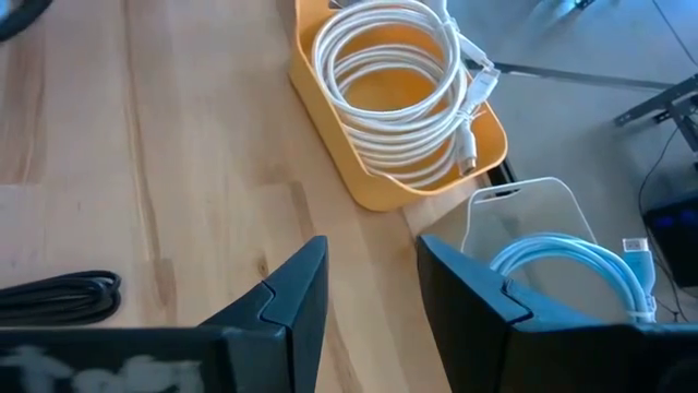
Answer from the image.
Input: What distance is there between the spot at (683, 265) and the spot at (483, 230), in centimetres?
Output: It comes to 236.1cm.
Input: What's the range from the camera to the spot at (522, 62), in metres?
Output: About 2.269m from the camera.
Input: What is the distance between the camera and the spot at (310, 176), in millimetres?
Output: Around 316mm.
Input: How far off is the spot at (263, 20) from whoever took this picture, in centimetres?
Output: The camera is 36.3cm from the spot at (263, 20).
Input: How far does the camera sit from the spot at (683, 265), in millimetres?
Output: Depth: 1951mm.
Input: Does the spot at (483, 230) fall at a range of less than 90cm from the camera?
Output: yes
